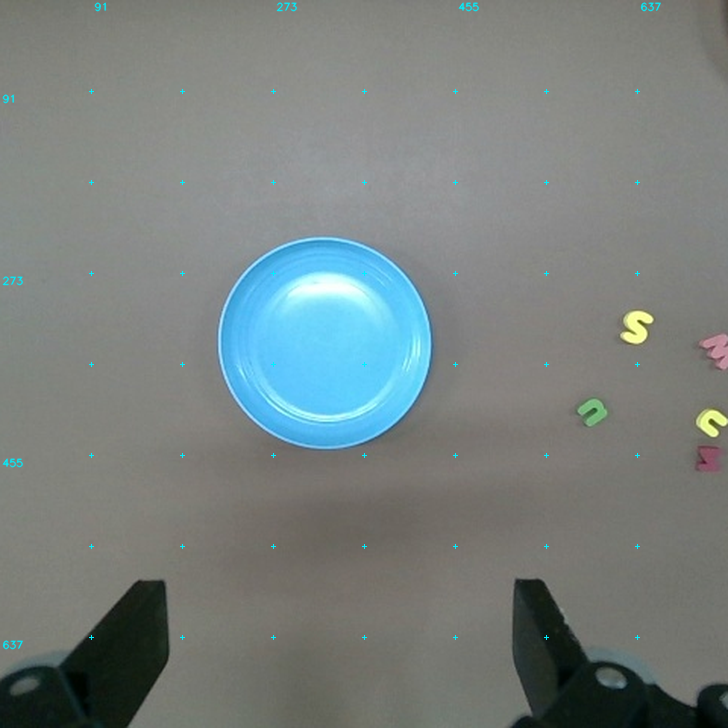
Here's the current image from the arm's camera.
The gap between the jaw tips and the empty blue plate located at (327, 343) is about 410 mm.
